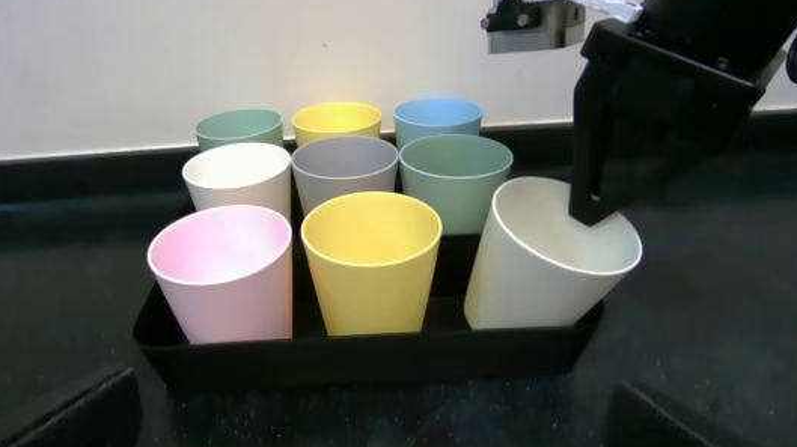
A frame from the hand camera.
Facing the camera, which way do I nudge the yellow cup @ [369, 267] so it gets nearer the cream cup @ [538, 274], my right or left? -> Left
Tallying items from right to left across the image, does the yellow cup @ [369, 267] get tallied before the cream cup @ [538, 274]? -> No
